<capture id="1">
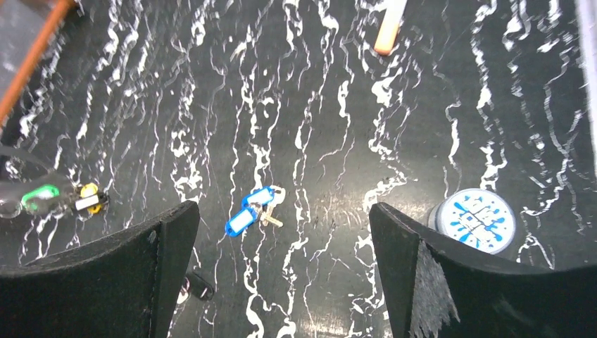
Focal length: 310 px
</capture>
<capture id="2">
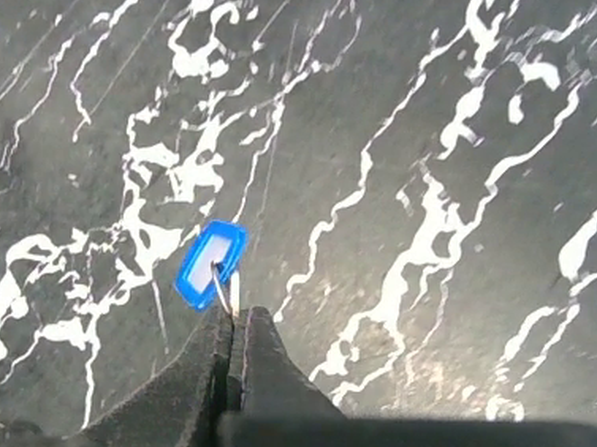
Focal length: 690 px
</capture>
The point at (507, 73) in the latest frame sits 301mm from the camera.
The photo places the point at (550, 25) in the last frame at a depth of 306mm.
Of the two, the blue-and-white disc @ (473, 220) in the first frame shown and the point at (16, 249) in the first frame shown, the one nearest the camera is the blue-and-white disc @ (473, 220) in the first frame shown.
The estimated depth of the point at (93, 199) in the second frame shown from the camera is 290mm.
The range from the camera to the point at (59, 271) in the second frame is 283mm.
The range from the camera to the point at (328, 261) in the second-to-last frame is 373mm.
